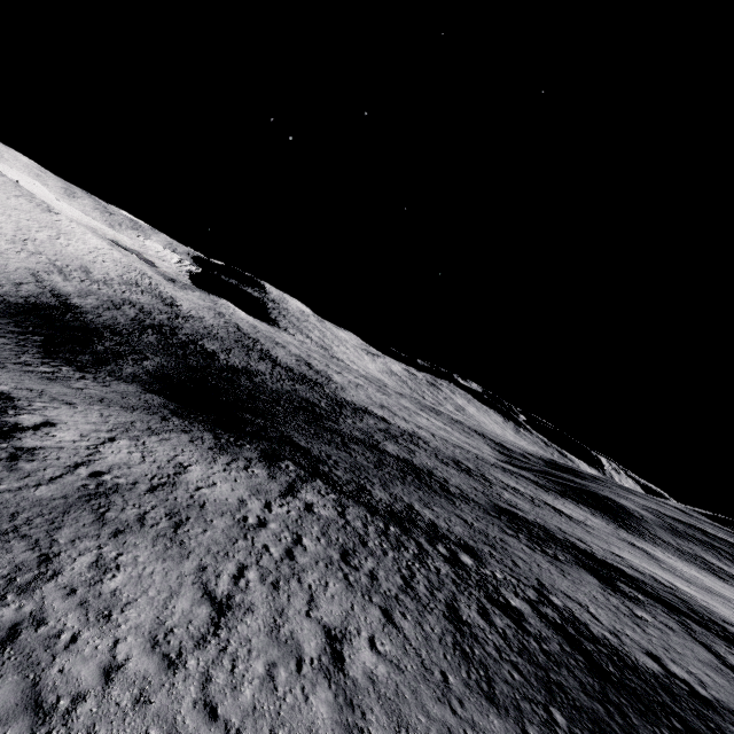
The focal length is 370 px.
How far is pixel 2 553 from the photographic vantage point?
27.6 ft

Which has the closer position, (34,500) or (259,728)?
(259,728)

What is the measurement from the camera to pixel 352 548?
53.0 ft

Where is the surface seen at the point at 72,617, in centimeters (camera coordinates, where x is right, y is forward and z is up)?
(-601, 749, -512)

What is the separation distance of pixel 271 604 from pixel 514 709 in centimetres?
723

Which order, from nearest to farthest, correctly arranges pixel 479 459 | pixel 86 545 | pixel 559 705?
pixel 86 545 < pixel 559 705 < pixel 479 459

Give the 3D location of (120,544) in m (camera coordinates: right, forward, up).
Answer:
(-6.96, 10.39, -5.02)

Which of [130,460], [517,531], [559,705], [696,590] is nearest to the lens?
[559,705]

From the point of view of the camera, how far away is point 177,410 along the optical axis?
33.7 meters

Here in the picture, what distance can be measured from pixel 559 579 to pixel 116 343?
60.6 m

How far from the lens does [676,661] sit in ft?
52.9

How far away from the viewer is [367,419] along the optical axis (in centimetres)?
6400

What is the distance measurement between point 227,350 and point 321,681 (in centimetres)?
7582

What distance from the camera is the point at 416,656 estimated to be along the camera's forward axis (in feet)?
35.0

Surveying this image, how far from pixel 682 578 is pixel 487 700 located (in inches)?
1500

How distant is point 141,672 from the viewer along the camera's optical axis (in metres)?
6.94

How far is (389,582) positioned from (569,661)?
6.94 metres

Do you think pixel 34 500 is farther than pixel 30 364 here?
No

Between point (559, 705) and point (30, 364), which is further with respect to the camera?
point (30, 364)

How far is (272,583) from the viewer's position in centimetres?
1142

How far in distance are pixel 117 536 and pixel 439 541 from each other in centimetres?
1629

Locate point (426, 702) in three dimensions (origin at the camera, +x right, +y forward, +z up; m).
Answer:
(1.46, 9.09, -8.31)

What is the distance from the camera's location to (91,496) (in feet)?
40.6
